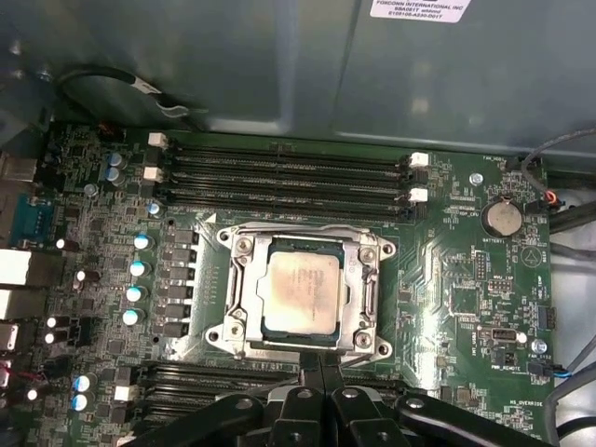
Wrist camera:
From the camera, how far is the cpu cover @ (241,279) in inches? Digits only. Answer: 8.1
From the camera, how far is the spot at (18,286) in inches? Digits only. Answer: 7.3
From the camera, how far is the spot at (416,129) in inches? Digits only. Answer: 8.1
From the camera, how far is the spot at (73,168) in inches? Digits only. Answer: 8.6
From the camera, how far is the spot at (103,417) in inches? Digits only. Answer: 7.7
